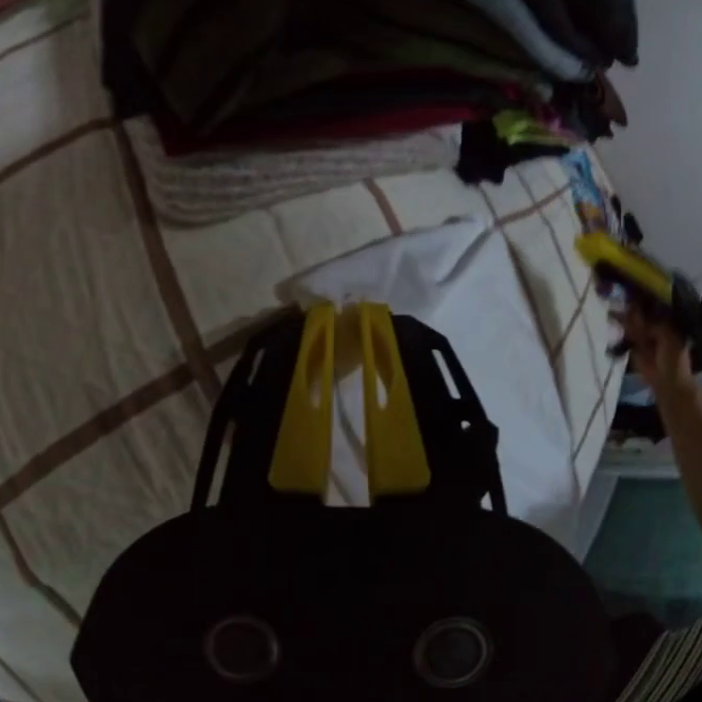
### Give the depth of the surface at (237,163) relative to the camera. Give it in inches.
6.2 in.

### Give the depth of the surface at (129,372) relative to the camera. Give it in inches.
6.8 in.

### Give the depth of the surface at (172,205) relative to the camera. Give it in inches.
6.3 in.

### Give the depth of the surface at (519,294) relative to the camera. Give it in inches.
15.7 in.

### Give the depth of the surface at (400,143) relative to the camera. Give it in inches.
9.3 in.

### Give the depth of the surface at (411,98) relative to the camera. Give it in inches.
5.7 in.

